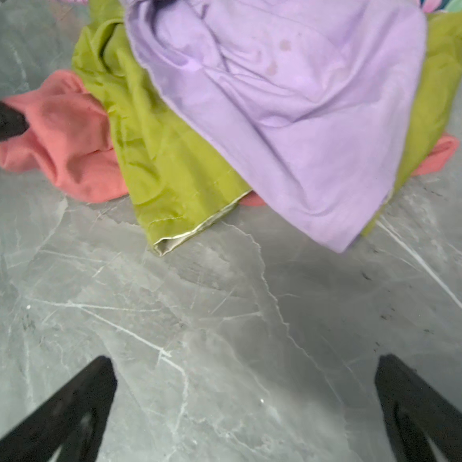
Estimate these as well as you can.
> Right or left: which way to slide the gripper toward the salmon-pink cloth @ <68, 143>? Answer in JSON.
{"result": "left"}
> Moving forward 7 cm along where it's aimed, does the hand stay short of the olive-green cloth @ <167, 158>? Answer in JSON.
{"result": true}
> Is the lilac-purple cloth @ <291, 101> to your left, gripper-wise? Answer in JSON.
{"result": false}
> Which way to the olive-green cloth @ <167, 158> from the tool tip, left or right? Answer in JSON.
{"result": "left"}
> Along the approach vector, what's the offset from the TCP to the lilac-purple cloth @ <291, 101> (cm)? Roughly is fine. Answer in JSON.
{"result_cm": 15}
